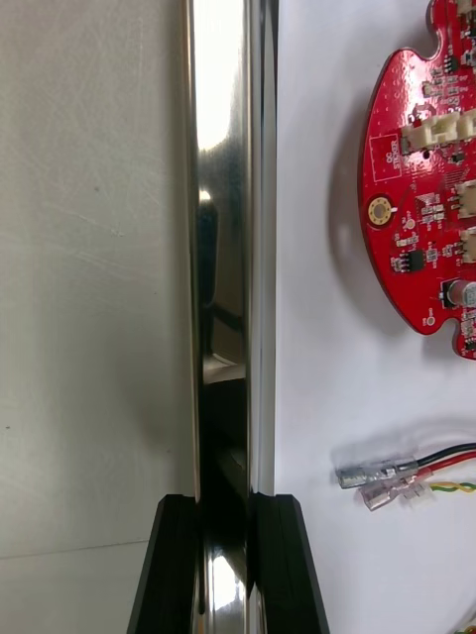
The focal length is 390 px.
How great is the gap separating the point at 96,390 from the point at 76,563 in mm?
61

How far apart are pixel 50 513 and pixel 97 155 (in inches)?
4.26

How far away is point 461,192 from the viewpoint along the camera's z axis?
3.96 inches

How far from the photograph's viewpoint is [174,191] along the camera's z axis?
0.104 meters

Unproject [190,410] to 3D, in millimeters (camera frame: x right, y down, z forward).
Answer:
(-12, 28, 119)

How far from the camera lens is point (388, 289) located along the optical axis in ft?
0.345

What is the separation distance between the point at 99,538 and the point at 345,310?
10.7 centimetres

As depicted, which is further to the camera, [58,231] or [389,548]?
[389,548]

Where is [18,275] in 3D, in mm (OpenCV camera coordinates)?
(-57, -11, 105)

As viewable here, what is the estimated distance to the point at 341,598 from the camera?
141 millimetres

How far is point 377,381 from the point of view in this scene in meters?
0.123

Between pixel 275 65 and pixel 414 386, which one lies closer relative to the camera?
pixel 275 65

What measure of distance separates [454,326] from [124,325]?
0.330 ft

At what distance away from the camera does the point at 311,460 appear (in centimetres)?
12.7

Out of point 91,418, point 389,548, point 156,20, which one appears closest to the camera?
point 156,20

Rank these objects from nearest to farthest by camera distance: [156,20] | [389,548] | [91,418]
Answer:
[156,20]
[91,418]
[389,548]

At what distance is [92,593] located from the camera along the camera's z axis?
130 millimetres

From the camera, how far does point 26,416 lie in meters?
0.114

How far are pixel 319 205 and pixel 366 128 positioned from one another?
0.022m

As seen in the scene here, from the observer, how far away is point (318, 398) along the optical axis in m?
0.122

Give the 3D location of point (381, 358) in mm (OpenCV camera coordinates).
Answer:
(47, 13, 121)

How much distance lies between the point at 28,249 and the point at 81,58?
49 mm
